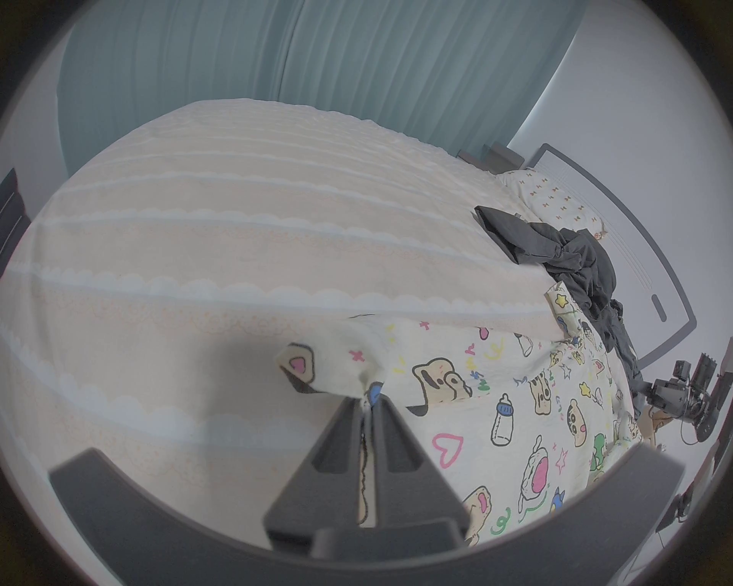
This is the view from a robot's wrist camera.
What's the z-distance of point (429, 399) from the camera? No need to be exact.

I'd estimate 10 centimetres.

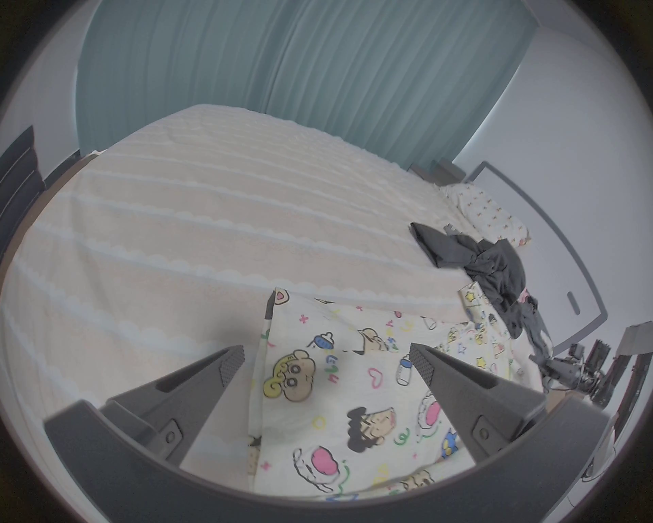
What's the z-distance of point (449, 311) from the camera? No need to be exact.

I'd estimate 28 centimetres.

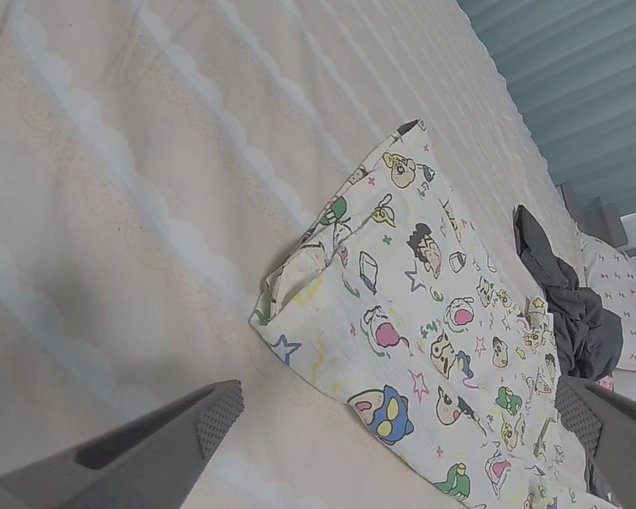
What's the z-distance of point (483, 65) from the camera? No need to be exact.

I'd estimate 85 centimetres.

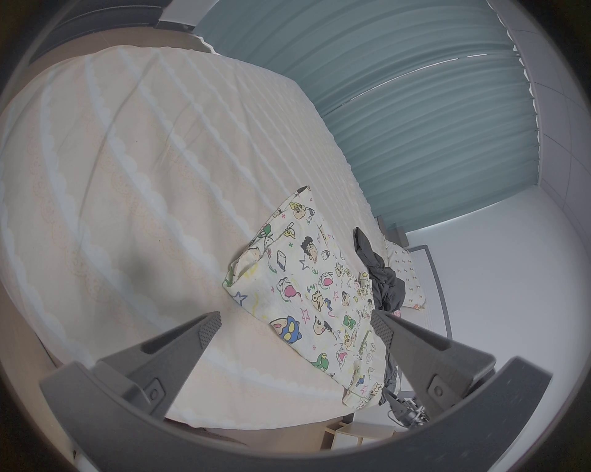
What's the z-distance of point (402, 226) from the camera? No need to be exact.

I'd estimate 182 centimetres.

